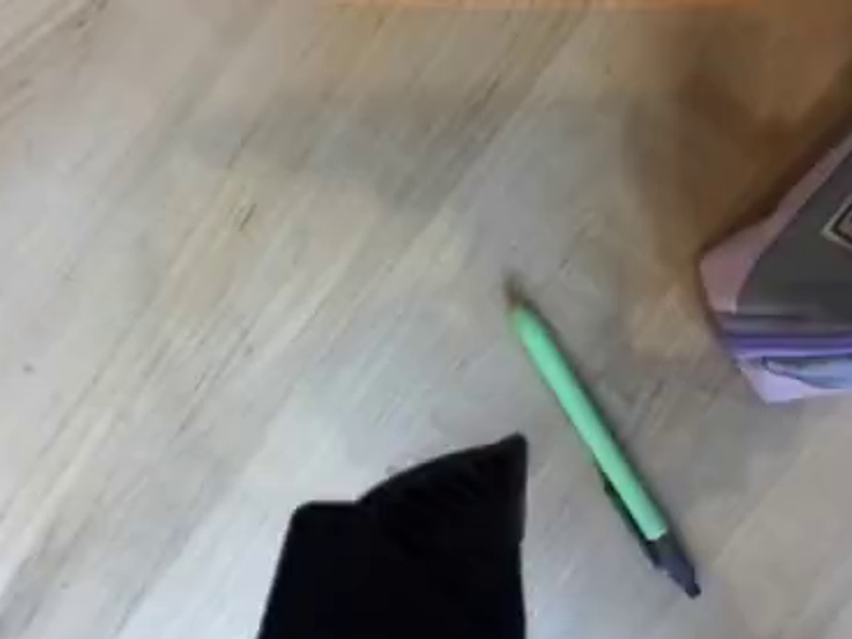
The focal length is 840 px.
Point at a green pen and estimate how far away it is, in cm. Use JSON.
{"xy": [600, 447], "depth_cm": 34.4}
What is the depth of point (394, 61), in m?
0.317
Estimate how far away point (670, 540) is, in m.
0.358
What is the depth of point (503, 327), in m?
0.340
